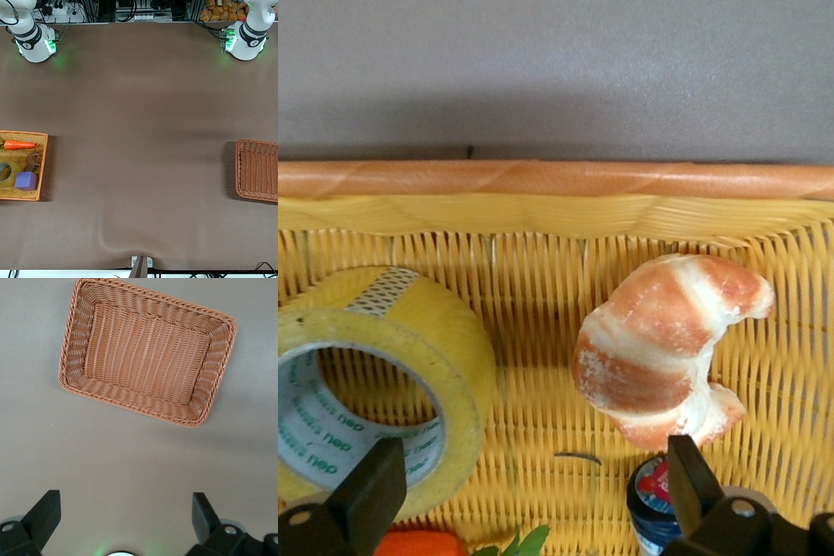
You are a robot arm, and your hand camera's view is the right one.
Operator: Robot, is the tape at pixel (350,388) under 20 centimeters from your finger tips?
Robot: yes
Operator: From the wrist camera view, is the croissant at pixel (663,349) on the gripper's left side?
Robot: no
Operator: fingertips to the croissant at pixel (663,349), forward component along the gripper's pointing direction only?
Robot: roughly 1.8 centimeters
